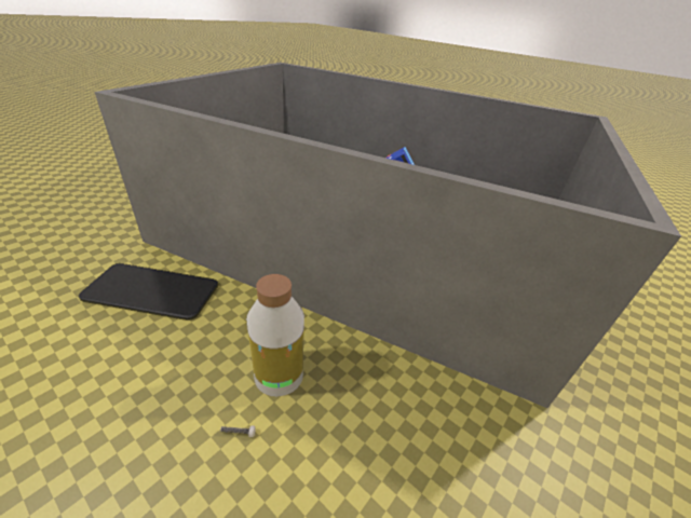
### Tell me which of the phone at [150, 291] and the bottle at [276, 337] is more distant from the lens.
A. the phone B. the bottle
A.

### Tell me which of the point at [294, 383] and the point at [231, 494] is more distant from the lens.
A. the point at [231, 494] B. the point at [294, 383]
B.

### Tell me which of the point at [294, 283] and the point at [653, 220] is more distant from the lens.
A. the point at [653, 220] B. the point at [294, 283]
B.

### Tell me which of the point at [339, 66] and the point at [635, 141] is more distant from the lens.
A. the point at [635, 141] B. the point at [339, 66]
B.

